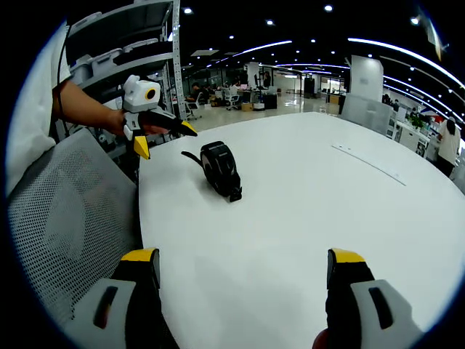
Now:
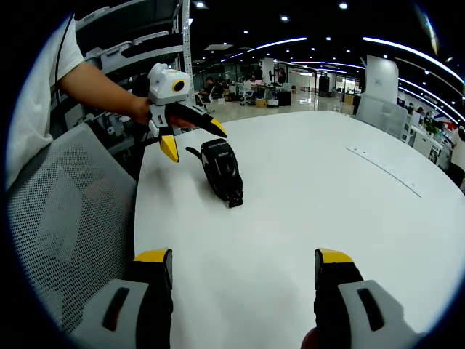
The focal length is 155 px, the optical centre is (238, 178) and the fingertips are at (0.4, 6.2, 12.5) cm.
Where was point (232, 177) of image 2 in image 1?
[231, 174]
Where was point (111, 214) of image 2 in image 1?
[116, 216]
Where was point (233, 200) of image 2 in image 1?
[233, 194]
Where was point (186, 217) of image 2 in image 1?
[190, 212]
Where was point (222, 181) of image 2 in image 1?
[223, 179]
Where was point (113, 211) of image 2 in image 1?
[118, 213]
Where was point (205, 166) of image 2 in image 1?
[205, 167]
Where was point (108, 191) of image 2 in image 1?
[111, 193]
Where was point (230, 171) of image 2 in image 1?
[230, 170]
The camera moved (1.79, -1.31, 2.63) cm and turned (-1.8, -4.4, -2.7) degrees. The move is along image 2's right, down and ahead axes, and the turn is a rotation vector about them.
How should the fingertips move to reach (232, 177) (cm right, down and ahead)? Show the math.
In image 1: (231, 174)
Lens distortion: small
Corrected for the turn = (231, 174) rotated by (1.8, 4.4, 2.7) degrees = (243, 169)
Parallax in x = 243 - 232 = 11 px
Pixels from centre = 243 - 238 = 5 px
Depth = (focal length * move right - pixels from centre * move ahead) / parallax = (155 * 1.79 - 5 * 2.63) / 11 = (277.45 - 13.15) / 11 = 264.3 / 11 = 24.0 cm
Right of the camera = (x - centre x) * depth / focal length = (232 - 238) * 24.0 / 155 = -0.9 cm
Down from the camera = (y - centre y) * depth / focal length = (177 - 178) * 24.0 / 155 = -0.2 cm
From the fingertips = (right, down, depth) - fingertips = (-0.9, -0.2, 24.0) - (0.4, 6.2, 12.5) = (-1.3, -6.4, 11.5) cm
Between the fingers? no
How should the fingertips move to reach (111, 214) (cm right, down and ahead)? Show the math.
In image 1: (116, 216)
Lens distortion: too large to triangulate
Depth ≈ 19.2 cm
Right of the camera ≈ -21.8 cm
Down from the camera ≈ 6.2 cm
From the fingertips = (right, down, depth) - fingertips = (-21.8, 6.2, 19.2) - (0.4, 6.2, 12.5) = (-22.2, 0.0, 6.7) cm
Between the fingers? no
